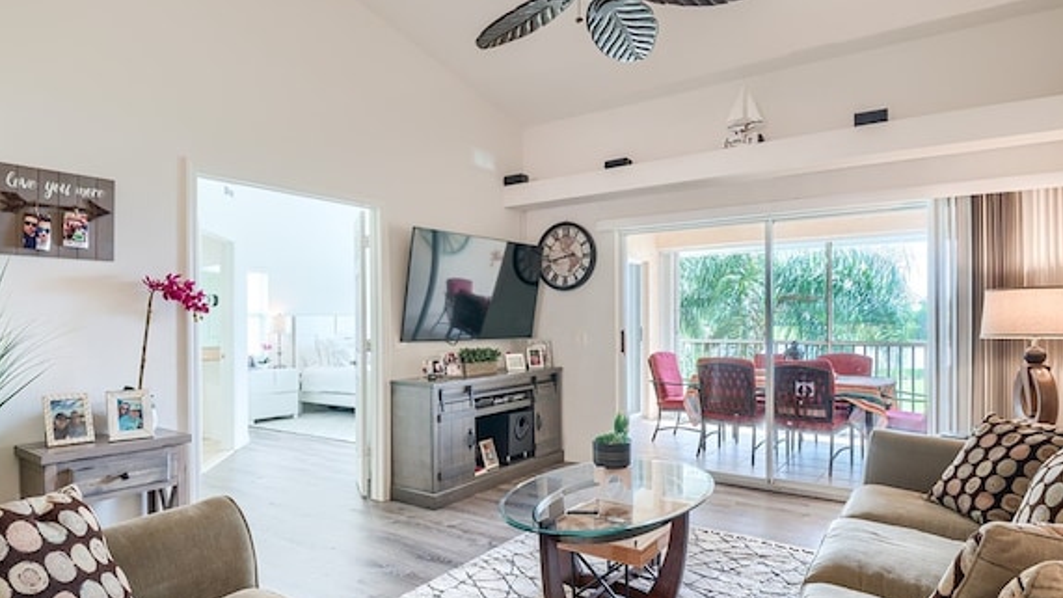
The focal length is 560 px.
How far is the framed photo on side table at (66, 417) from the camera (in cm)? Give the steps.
Edges: (69, 393), (69, 445)
Actual size ≈ 23.1 cm
Size in the image = 445 − 393 = 52 px
Distance from the camera = focal length × actual size / size in the image = 560 × 23.1 / 52 = 248.8 cm
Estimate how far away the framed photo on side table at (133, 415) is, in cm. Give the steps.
Edges: (130, 389), (130, 439)
Actual size ≈ 23.8 cm
Size in the image = 439 − 389 = 50 px
Distance from the camera = focal length × actual size / size in the image = 560 × 23.8 / 50 = 266.6 cm
